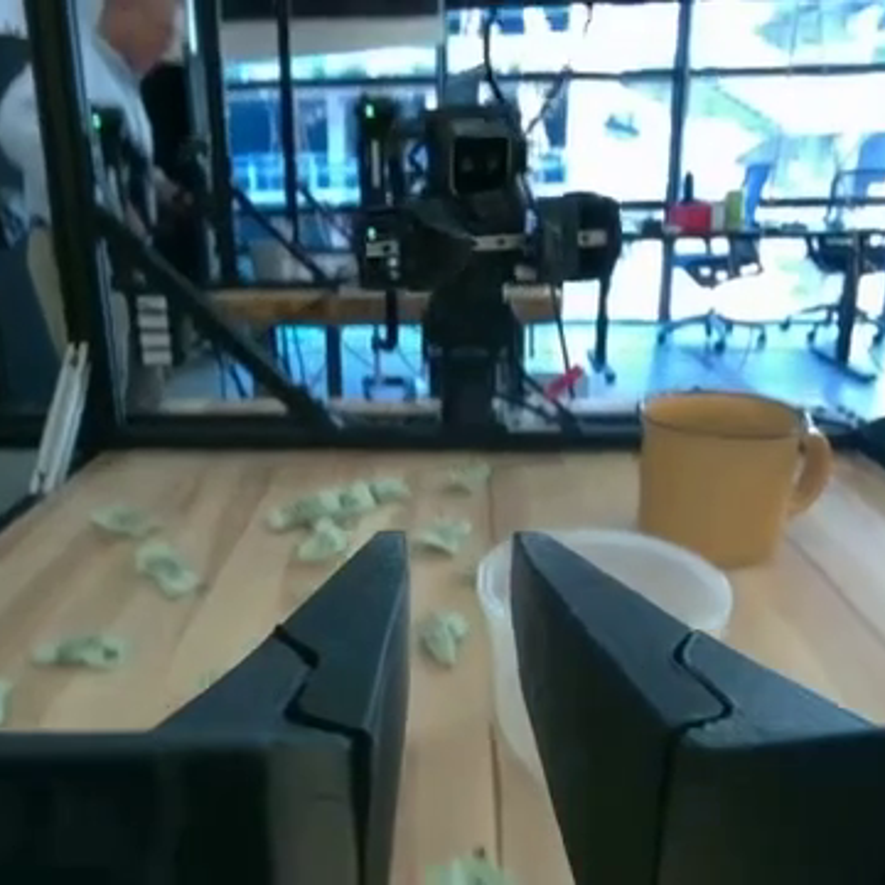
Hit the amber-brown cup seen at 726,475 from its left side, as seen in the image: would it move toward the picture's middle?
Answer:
no
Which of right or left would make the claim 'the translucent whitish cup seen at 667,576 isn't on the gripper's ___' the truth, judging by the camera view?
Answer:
left
